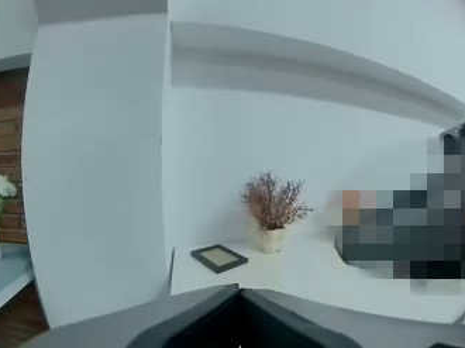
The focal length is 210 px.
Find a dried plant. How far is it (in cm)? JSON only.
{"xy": [274, 204], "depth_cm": 65.5}
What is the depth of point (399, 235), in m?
0.10
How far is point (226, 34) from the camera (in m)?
0.58
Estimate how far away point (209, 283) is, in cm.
47.6
